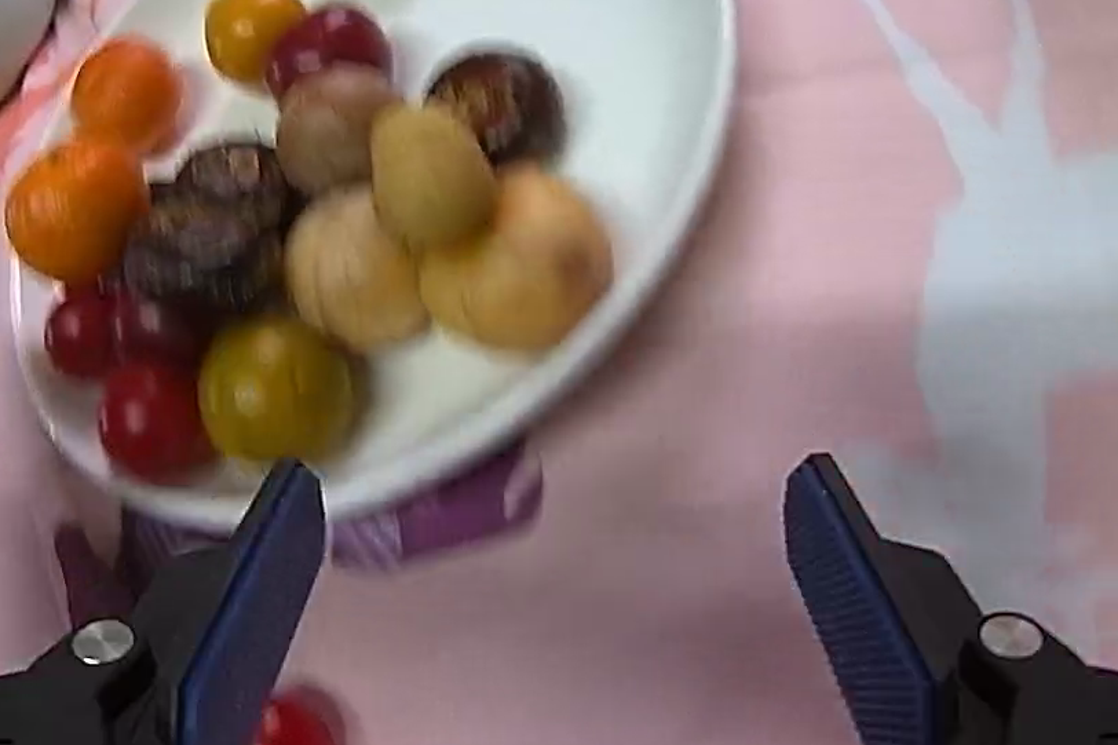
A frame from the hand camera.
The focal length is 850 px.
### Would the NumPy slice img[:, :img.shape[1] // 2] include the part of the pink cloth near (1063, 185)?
no

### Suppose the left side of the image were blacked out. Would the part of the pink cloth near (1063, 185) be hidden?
no

